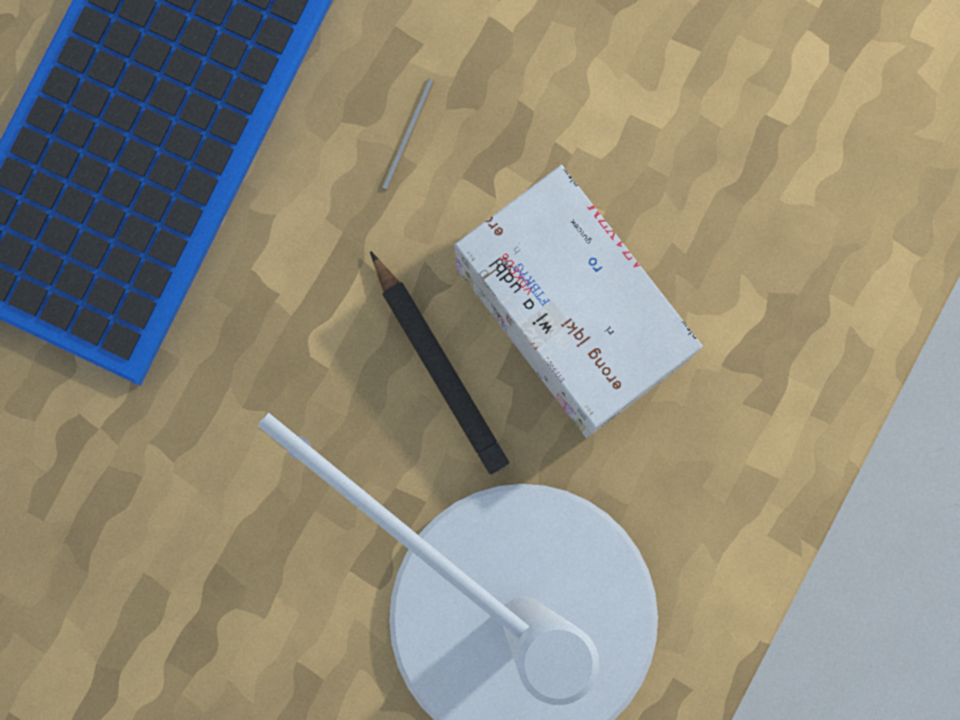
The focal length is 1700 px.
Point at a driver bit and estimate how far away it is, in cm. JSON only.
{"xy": [408, 134], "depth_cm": 95.0}
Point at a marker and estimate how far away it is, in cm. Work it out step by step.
Pixel: (440, 369)
Edge pixels: (370, 251), (500, 469)
Span in the image = sqrt((500 - 370)^2 + (469 - 251)^2) = 254 px
Physical span ≈ 14.1 cm
Depth = focal length * physical span / span in the image = 1700 * 14.1 / 254 = 94.4 cm
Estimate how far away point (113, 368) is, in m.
0.924
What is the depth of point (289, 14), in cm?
94.5
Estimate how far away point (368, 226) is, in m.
0.948
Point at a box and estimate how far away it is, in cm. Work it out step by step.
Pixel: (574, 301)
Edge pixels: (503, 208), (645, 393)
Span in the image = sqrt((645 - 503)^2 + (393 - 208)^2) = 233 px
Physical span ≈ 12.0 cm
Depth = focal length * physical span / span in the image = 1700 * 12.0 / 233 = 87.6 cm
